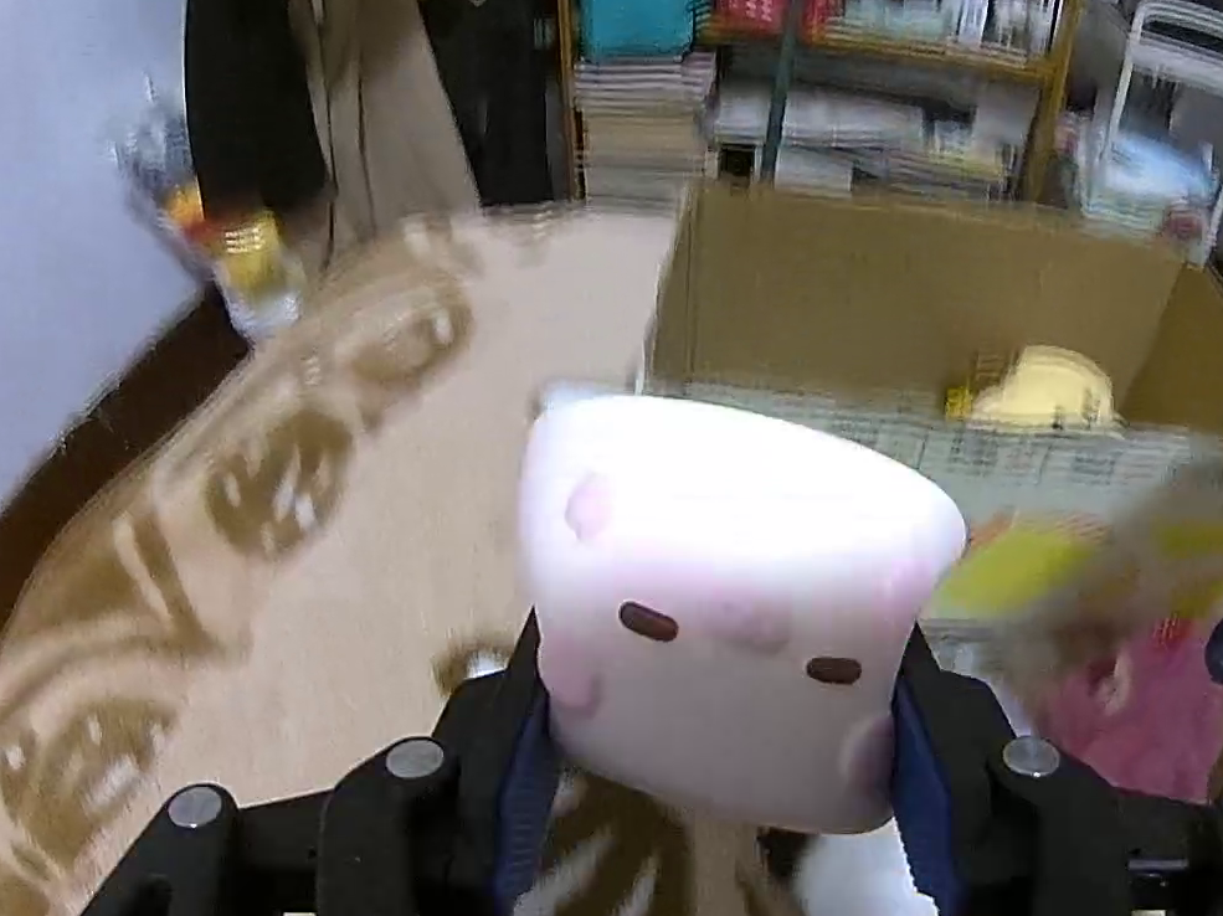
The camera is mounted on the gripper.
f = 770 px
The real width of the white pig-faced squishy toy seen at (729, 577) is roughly 5.2 cm.
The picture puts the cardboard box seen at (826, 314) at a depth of 35.4 cm.
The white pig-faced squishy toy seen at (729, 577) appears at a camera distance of 9.3 cm.
